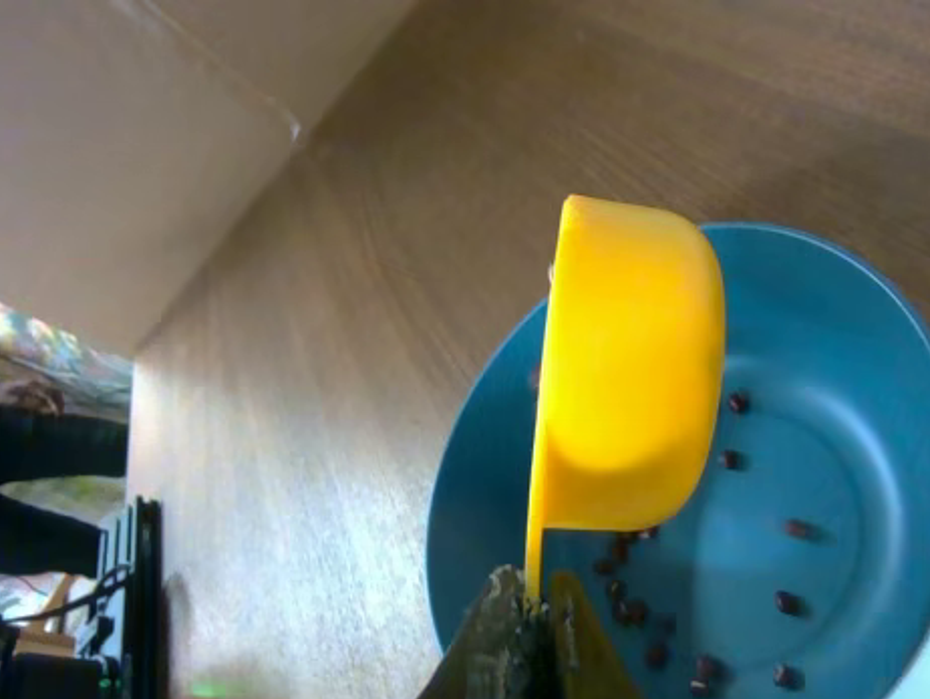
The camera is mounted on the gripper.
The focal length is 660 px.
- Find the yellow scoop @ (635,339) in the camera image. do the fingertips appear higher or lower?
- lower
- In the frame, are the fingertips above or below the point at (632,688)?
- above
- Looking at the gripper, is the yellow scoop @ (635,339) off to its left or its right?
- right
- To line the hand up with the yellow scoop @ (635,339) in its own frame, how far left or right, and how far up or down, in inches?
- right: 0.6 in, up: 1.3 in
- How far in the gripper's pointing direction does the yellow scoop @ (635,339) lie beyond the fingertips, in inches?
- roughly 0.9 in
